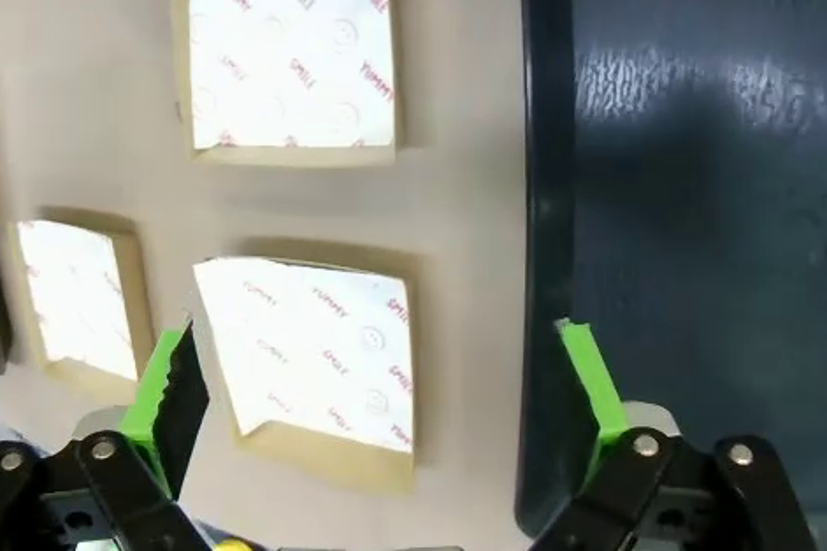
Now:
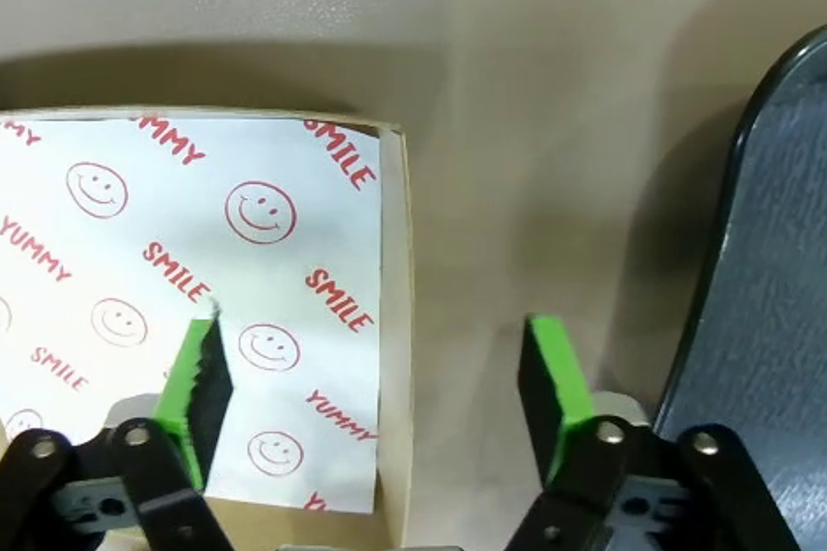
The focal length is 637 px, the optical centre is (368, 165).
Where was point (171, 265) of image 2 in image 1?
out of view
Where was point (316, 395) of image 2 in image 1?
[365, 63]
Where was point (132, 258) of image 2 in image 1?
out of view
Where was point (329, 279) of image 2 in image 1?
out of view
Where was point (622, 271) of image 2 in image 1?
out of view
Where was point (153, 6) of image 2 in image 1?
out of view
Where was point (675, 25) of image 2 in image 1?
out of view
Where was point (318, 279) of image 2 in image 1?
out of view
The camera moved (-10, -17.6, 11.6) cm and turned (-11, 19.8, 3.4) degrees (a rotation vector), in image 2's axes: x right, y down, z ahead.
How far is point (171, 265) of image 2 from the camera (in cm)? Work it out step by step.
Match in image 1: out of view, so can't triangulate
Estimated depth ≈ 16.1 cm
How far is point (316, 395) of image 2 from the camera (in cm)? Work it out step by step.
Match in image 1: (365, 63)
Lens distortion: too large to triangulate
Estimated depth ≈ 17.5 cm
